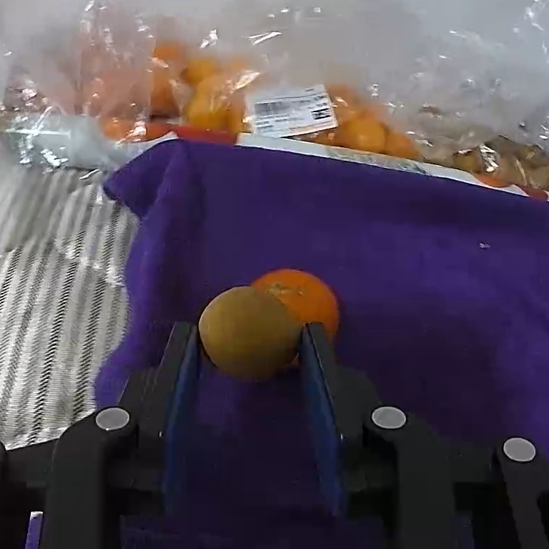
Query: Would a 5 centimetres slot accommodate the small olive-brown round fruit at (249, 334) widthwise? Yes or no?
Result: yes
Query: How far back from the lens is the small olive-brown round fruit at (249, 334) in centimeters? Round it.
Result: 11 centimetres or so.
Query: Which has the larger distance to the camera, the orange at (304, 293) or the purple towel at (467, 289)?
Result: Probably the purple towel.
